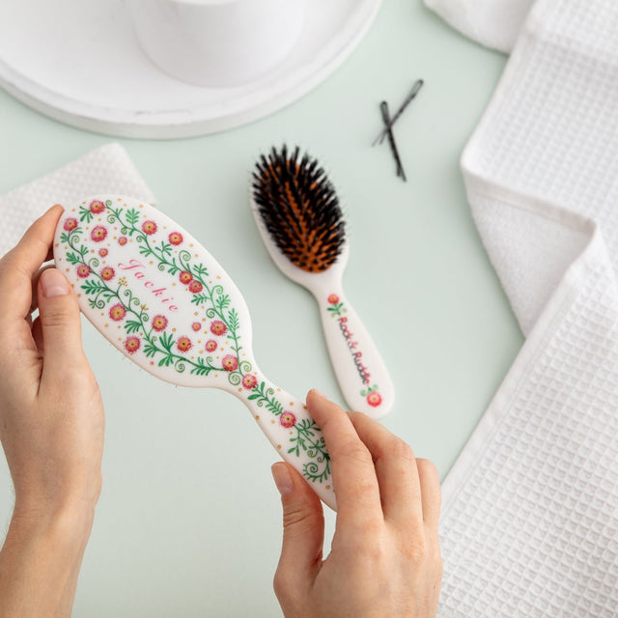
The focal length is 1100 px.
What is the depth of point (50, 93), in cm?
68.6
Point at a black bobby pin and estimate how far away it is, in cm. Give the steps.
Location: (392, 139)
Opposite edges: (382, 101), (404, 181)
Apparent span = sqrt((404 - 382)**2 + (181 - 101)**2) = 83 px
Actual span ~ 5.2 cm
Distance = focal length * actual span / apparent span = 1100 * 5.2 / 83 = 68.9 cm
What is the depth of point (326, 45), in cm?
69.8
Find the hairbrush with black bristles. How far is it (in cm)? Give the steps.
Location: (319, 266)
Opposite edges: (272, 150), (379, 416)
Apparent span = sqrt((379 - 272)**2 + (416 - 150)**2) = 287 px
Actual span ~ 16.6 cm
Distance = focal length * actual span / apparent span = 1100 * 16.6 / 287 = 63.6 cm
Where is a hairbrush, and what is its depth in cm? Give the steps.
Location: (179, 317)
Opposite edges: (69, 207), (332, 505)
Apparent span = sqrt((332 - 69)**2 + (505 - 207)**2) = 397 px
Actual span ~ 19.7 cm
Distance = focal length * actual span / apparent span = 1100 * 19.7 / 397 = 54.6 cm
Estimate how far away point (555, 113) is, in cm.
69.6
